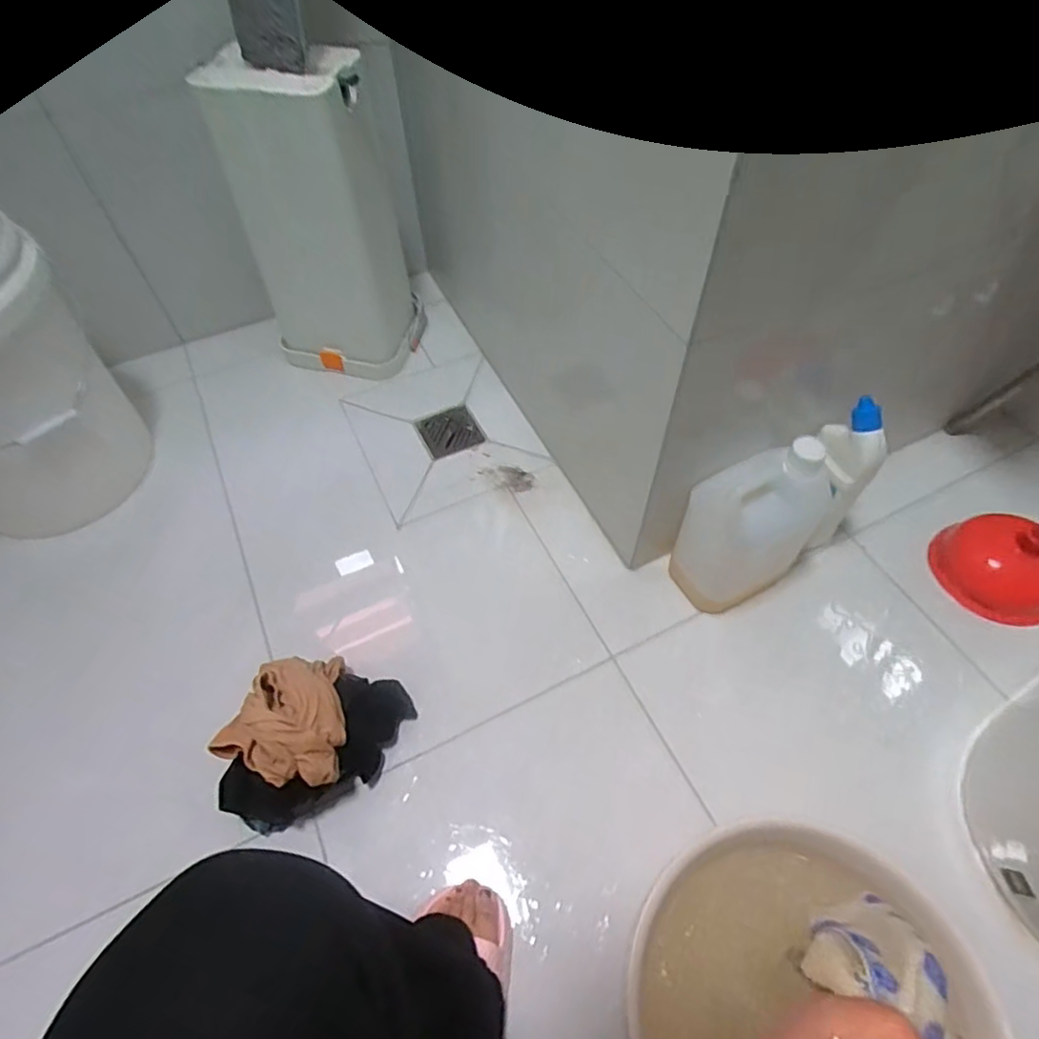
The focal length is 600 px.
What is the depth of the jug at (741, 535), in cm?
74.8
